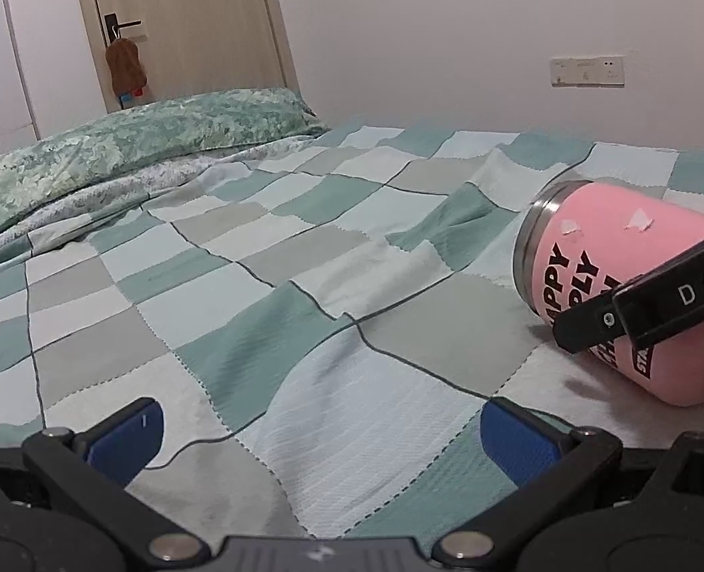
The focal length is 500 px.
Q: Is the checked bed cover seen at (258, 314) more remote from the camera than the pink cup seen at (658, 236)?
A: yes
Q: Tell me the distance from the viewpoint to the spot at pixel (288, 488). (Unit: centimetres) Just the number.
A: 19
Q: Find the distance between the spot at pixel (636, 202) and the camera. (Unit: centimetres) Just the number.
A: 20
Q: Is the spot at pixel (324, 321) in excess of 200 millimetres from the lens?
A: yes
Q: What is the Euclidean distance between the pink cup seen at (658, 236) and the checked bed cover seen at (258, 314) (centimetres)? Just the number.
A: 25
